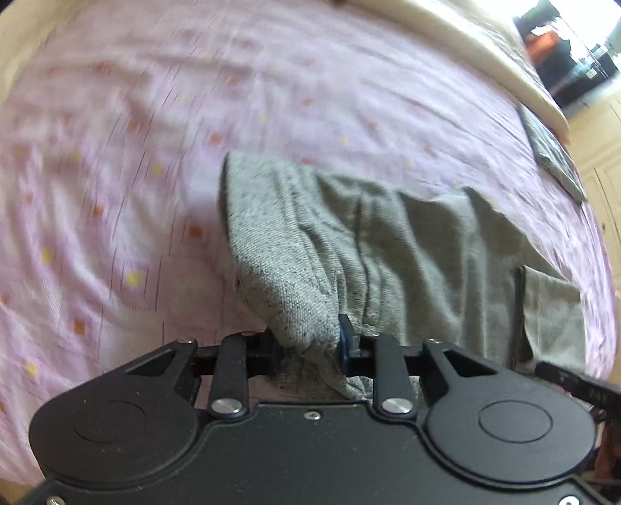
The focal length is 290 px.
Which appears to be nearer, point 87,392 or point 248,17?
point 87,392

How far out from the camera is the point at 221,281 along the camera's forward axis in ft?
0.611

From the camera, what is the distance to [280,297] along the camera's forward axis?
11.9cm

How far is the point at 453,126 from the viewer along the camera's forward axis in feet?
1.221

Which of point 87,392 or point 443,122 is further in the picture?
point 443,122

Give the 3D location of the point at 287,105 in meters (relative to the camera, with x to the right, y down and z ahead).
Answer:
(-0.026, -0.149, 0.262)

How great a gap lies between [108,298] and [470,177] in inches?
16.40

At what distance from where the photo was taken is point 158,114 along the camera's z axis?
20.7cm

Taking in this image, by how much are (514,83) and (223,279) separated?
94.3 centimetres

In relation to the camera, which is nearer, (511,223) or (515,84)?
(511,223)

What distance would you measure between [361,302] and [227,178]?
0.376 feet

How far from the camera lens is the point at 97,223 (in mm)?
164

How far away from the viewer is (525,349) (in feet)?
0.862

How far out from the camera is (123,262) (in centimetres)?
16.5

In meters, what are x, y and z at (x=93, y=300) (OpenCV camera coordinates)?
(-0.146, 0.030, 0.149)

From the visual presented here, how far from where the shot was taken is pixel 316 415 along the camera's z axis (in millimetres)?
59

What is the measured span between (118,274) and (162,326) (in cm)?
4.8

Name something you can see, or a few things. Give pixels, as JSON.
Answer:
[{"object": "grey speckled pants", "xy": [349, 248]}]
